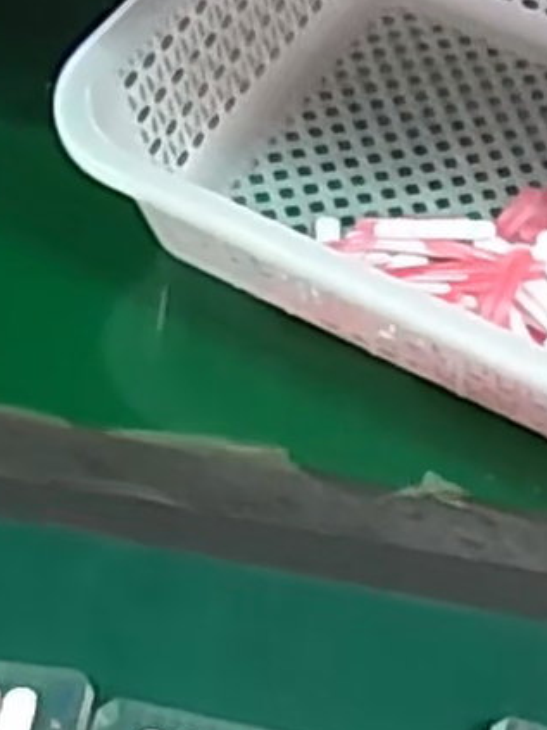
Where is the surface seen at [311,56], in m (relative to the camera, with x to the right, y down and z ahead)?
(0.018, -0.146, 0.605)

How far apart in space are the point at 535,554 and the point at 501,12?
0.965ft

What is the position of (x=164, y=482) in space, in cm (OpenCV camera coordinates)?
(-3.9, 4.3, 47.1)

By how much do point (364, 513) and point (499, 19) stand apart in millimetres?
282

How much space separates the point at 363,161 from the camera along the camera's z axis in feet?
1.881

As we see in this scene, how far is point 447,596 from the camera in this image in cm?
44.8

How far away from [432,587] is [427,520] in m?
0.025

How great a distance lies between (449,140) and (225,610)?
0.248 metres

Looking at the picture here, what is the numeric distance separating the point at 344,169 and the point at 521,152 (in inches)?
3.22

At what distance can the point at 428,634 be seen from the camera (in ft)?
1.465

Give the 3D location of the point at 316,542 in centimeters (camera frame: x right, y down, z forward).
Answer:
(1.6, 6.4, 46.0)

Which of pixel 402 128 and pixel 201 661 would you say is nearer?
pixel 201 661

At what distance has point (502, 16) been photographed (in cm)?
61.8

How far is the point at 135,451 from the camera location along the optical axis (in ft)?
1.556

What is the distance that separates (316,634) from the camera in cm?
44.9

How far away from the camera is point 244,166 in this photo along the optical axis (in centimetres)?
56.8

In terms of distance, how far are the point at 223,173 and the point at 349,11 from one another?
0.120 meters

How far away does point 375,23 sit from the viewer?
0.624 metres

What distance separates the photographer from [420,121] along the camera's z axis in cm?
58.6
